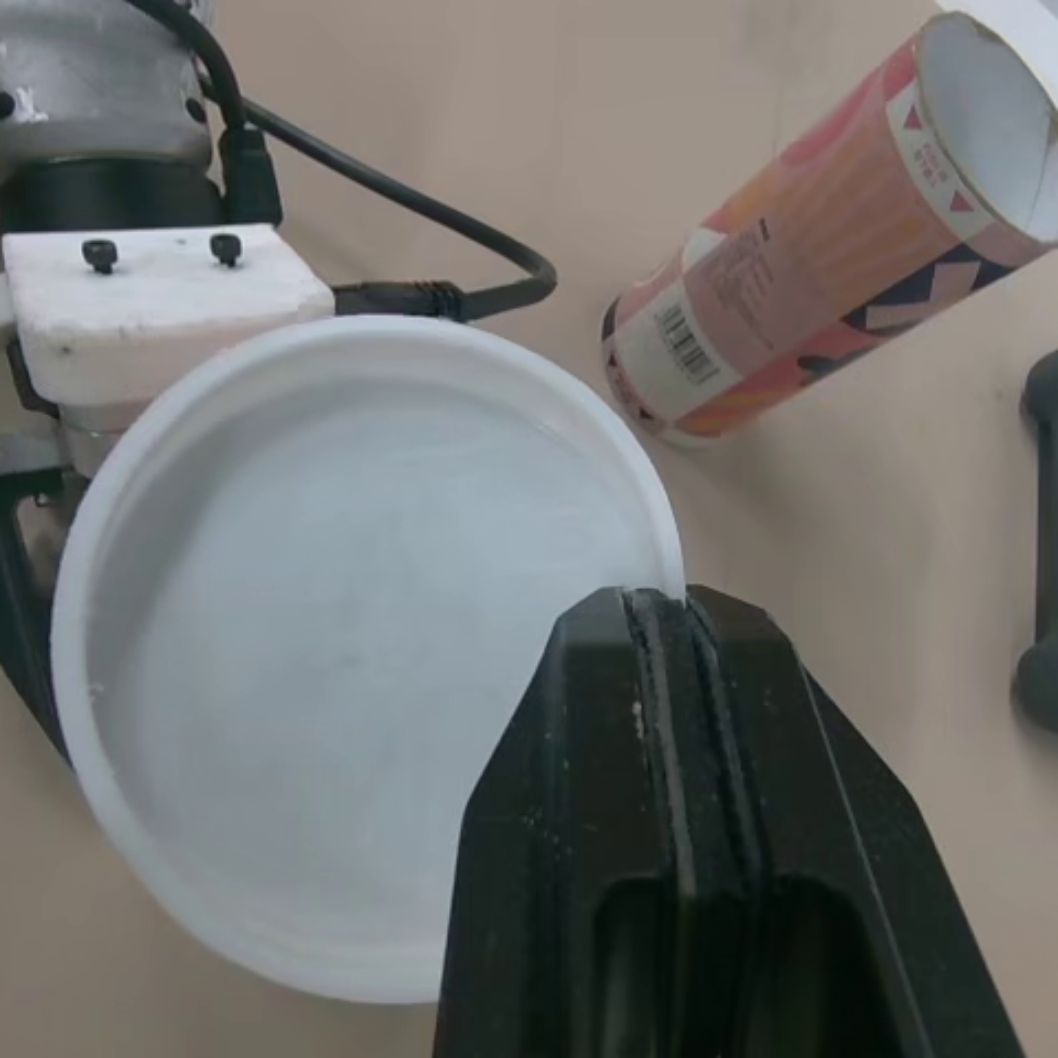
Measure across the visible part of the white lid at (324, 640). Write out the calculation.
Physical span: about 7.0 cm
Endpoints: (163, 905), (507, 342)
Span in the image = sqrt((507 - 163)^2 + (905 - 342)^2) = 660 px
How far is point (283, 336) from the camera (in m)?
0.092
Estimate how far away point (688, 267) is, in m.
0.290
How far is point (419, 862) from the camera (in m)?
0.100
